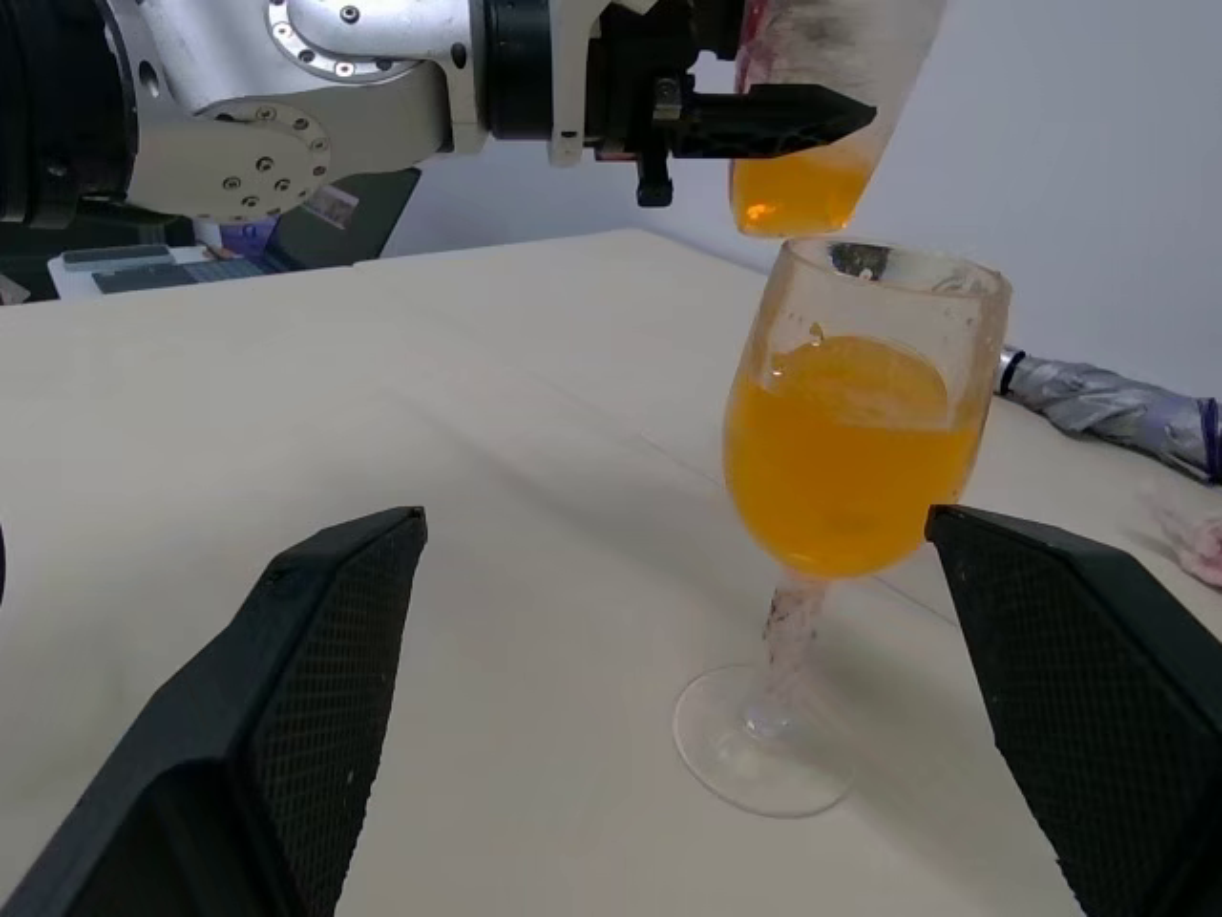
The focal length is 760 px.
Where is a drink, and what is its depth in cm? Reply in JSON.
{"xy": [846, 444], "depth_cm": 18.4}
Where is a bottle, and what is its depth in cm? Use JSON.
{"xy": [863, 48], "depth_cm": 24.8}
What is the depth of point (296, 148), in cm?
23.7
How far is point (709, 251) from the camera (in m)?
0.851
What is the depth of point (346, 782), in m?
0.074
